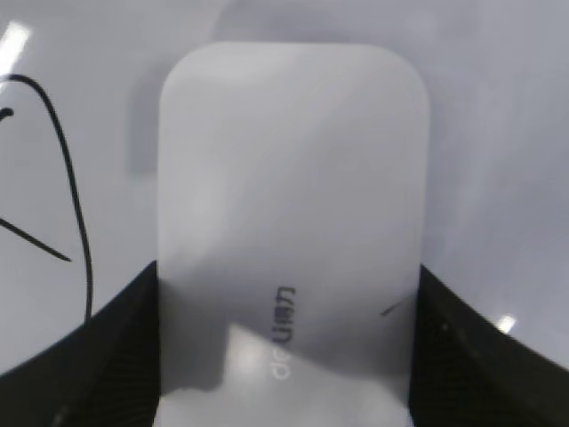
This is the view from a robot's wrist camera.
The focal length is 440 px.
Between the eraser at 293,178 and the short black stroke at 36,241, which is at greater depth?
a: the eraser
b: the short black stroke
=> b: the short black stroke
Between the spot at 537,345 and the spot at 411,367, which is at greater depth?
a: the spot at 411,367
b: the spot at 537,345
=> b: the spot at 537,345
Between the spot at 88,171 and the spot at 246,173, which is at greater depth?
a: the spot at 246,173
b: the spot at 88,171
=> b: the spot at 88,171
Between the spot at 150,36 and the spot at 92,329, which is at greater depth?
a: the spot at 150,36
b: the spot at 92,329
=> a: the spot at 150,36
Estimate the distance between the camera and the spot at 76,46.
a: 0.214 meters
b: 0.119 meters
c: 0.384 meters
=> b: 0.119 meters
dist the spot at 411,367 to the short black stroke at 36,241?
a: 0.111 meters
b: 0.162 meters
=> a: 0.111 meters
